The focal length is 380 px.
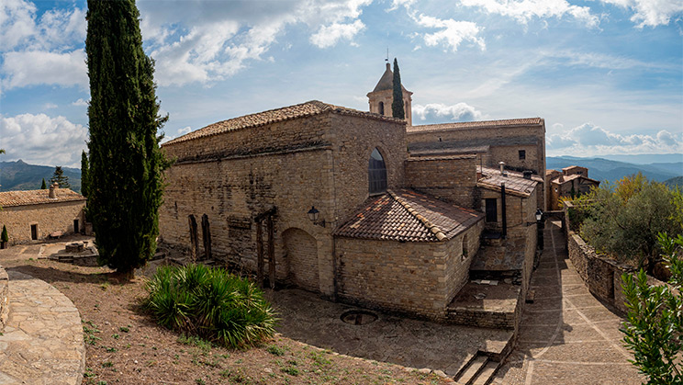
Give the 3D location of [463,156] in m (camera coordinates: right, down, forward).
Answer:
(5.30, -1.56, 16.52)

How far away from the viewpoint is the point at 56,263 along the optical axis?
483 inches

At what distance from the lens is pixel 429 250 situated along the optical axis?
11.7m

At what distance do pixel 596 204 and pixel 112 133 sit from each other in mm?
21163

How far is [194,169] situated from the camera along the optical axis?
1964cm

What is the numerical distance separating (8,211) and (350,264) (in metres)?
28.8

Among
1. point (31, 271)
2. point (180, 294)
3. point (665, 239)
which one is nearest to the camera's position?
point (665, 239)

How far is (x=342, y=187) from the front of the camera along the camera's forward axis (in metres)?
14.1

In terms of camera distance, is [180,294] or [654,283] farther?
[654,283]

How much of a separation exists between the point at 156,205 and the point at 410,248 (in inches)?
319

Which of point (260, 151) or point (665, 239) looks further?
point (260, 151)

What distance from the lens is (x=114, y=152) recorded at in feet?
35.9

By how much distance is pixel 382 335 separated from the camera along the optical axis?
36.2 ft

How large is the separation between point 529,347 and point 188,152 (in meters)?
17.8

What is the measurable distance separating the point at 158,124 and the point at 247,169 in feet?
16.3

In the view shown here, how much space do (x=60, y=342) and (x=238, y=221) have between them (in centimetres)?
1182

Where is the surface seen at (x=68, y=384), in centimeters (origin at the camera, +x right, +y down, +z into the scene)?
(-320, 225, 445)

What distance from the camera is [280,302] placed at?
13.9 metres

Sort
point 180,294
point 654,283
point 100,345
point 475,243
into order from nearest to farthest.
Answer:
point 100,345, point 180,294, point 654,283, point 475,243

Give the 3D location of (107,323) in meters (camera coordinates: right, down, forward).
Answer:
(-4.28, 2.40, 6.93)

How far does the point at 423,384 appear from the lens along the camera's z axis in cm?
797

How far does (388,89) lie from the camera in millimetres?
37719

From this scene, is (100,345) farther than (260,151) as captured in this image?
No
